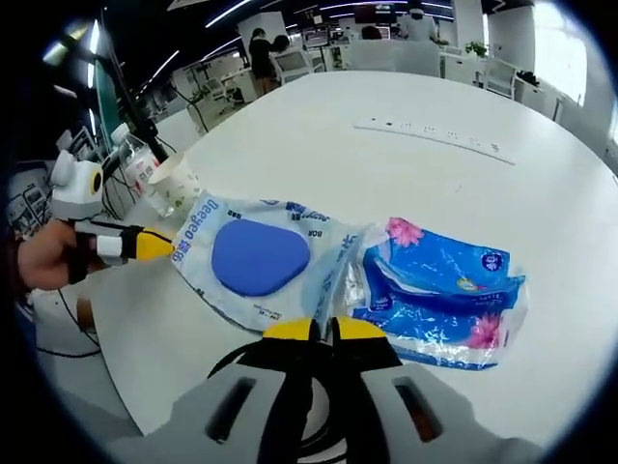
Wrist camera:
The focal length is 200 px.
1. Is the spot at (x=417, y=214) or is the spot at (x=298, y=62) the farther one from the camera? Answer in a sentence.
Out of the spot at (x=417, y=214) and the spot at (x=298, y=62), the one further from the camera is the spot at (x=298, y=62).
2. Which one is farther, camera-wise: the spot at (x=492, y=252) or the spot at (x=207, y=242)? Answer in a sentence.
In terms of distance to the camera, between the spot at (x=492, y=252) and the spot at (x=207, y=242) the larger belongs to the spot at (x=207, y=242).
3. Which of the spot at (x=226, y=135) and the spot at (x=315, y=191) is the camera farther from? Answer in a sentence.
Out of the spot at (x=226, y=135) and the spot at (x=315, y=191), the one further from the camera is the spot at (x=226, y=135).
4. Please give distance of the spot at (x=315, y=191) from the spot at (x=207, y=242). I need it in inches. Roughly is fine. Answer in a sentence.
The 3D distance between the spot at (x=315, y=191) and the spot at (x=207, y=242) comes to 5 inches.
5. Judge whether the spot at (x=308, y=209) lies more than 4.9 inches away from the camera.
Yes
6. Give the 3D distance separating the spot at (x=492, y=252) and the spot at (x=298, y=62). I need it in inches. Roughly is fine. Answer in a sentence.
Measured point to point, the spot at (x=492, y=252) and the spot at (x=298, y=62) are 113 inches apart.
